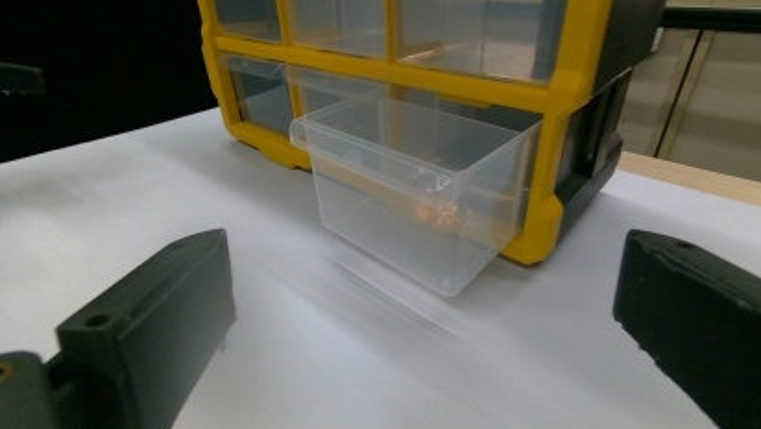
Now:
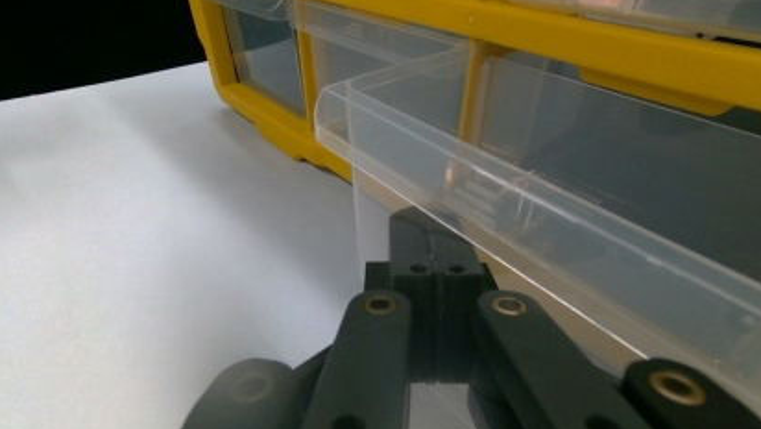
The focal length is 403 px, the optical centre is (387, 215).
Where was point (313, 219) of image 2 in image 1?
[307, 199]
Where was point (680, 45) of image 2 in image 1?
[466, 80]
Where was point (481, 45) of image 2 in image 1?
[392, 85]
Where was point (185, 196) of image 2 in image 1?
[220, 194]
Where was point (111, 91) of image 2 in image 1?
[142, 136]
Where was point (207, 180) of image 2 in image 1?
[232, 184]
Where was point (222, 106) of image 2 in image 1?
[231, 139]
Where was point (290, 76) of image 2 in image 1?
[284, 113]
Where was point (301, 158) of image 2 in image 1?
[295, 166]
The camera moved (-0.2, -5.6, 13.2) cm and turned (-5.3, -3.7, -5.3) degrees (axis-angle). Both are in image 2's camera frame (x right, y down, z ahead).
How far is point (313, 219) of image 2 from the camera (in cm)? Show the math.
Match in image 1: (307, 199)
Lens distortion: small
With the camera's turn undone = (307, 199) rotated by (5.3, 3.7, 5.3) degrees = (337, 156)
Disparity in y = 156 − 219 = -63 px
Pixels from centre = 156 − 215 = -59 px
Depth = (focal length × move down − pixels from centre × move ahead) / disparity = (403 × (-5.6) − (-59) × 13.2) / (-63) = (-2256.8 − (-778.8)) / (-63) = -1478 / (-63) = 23.5 cm
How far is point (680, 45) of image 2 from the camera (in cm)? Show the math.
Match in image 1: (466, 80)
Lens distortion: small
With the camera's turn undone = (466, 80) rotated by (5.3, 3.7, 5.3) degrees = (511, 44)
Disparity in x = 511 − 680 = -169 px
Pixels from centre = 511 − 387 = 124 px
Depth = (focal length × move right − pixels from centre × move ahead) / disparity = (403 × (-0.2) − 124 × 13.2) / (-169) = (-80.6 − 1636.8) / (-169) = -1717.4 / (-169) = 10.2 cm
